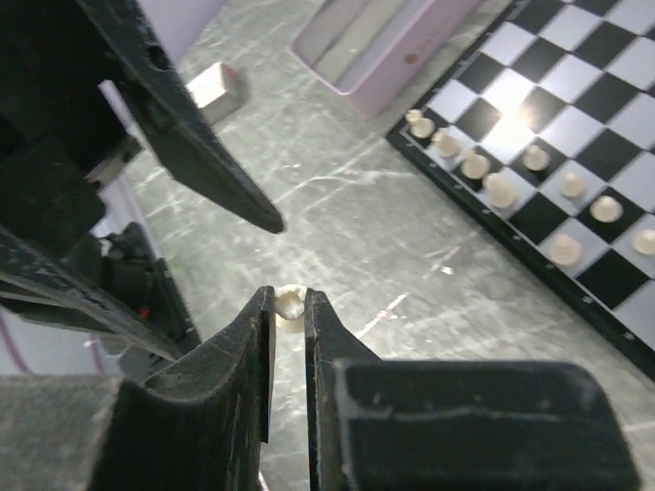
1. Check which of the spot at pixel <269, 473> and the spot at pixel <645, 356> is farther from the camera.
the spot at pixel <269, 473>
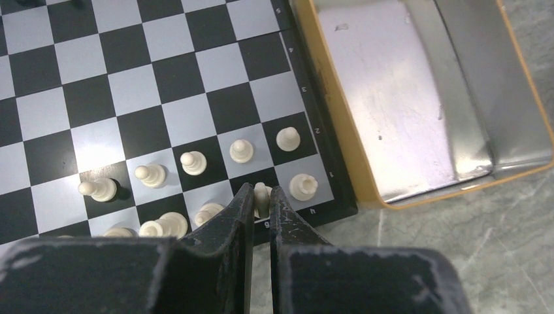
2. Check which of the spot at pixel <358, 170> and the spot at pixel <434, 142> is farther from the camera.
the spot at pixel <434, 142>
